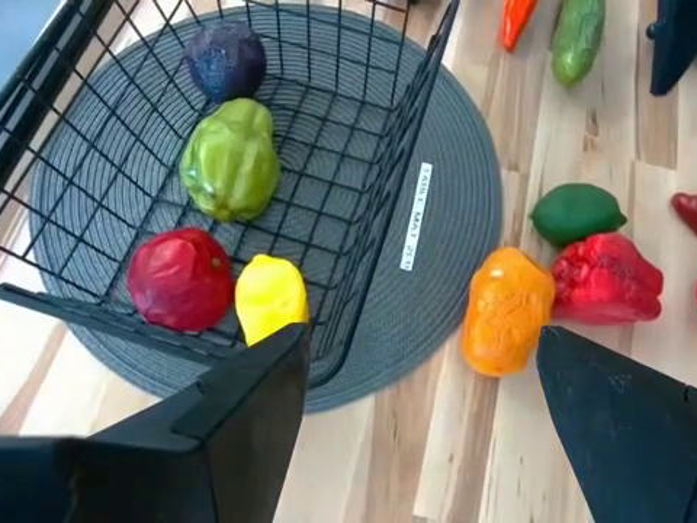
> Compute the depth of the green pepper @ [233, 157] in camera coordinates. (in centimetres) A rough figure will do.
33 cm.
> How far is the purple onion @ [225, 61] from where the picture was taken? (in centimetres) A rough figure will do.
36 cm.
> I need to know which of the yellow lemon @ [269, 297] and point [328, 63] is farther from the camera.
Point [328, 63].
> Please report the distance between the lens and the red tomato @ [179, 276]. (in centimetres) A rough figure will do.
30 cm.
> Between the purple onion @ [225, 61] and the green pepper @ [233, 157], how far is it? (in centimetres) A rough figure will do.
9 cm.
